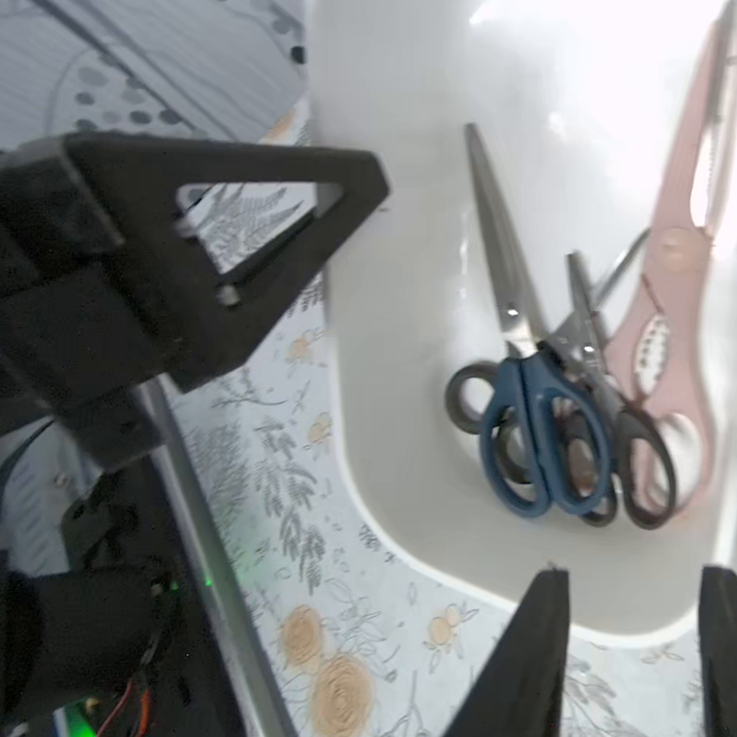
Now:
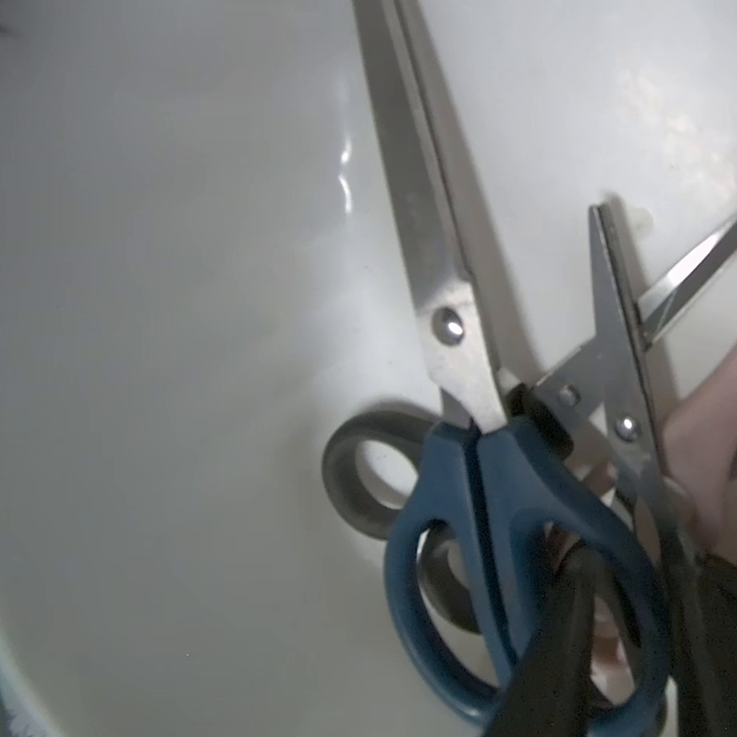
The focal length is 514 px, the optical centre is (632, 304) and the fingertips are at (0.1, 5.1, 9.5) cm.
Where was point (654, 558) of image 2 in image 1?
[605, 416]
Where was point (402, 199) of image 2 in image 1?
[492, 259]
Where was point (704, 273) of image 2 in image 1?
[613, 278]
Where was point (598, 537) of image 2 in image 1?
[580, 401]
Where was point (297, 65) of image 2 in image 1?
[446, 207]
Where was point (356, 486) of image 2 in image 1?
[460, 407]
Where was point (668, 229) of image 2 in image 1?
[598, 262]
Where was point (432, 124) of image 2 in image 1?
[503, 227]
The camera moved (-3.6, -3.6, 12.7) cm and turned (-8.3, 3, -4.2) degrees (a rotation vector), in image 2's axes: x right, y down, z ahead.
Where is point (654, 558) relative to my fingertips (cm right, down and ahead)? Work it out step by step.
Match in image 1: (605, 416)
Lens distortion: small
Without the rotation = (605, 416) rotated by (8.3, -3, 4.2) degrees = (573, 337)
Shift in y = 337 − 558 = -221 px
Pixels from centre = 337 − 304 = 33 px
Depth = (focal length × move down − pixels from centre × move ahead) ÷ shift = (514 × (-3.6) − 33 × 12.7) ÷ (-221) = (-1850.4 − 419.1) ÷ (-221) = -2269.5 ÷ (-221) = 10.3 cm
Right of the camera ≈ 0.4 cm
Down from the camera ≈ 4.7 cm
From the fingertips = (right, down, depth) − fingertips = (0.4, 4.7, 10.3) − (0.1, 5.1, 9.5) = (0.3, -0.4, 0.8) cm
Between the fingers? maybe
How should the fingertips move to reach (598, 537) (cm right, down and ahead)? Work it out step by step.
Match in image 1: (580, 401)
Lens distortion: small
Without the rotation = (580, 401) rotated by (8.3, -3, 4.2) degrees = (549, 321)
Shift in y = 321 − 537 = -216 px
Pixels from centre = 321 − 304 = 17 px
Depth = (focal length × move down − pixels from centre × move ahead) ÷ shift = (514 × (-3.6) − 17 × 12.7) ÷ (-216) = (-1850.4 − 215.9) ÷ (-216) = -2066.3 ÷ (-216) = 9.6 cm
Right of the camera ≈ -0.6 cm
Down from the camera ≈ 4.0 cm
From the fingertips = (right, down, depth) − fingertips = (-0.6, 4.0, 9.6) − (0.1, 5.1, 9.5) = (-0.7, -1.1, 0.1) cm
Between the fingers? maybe
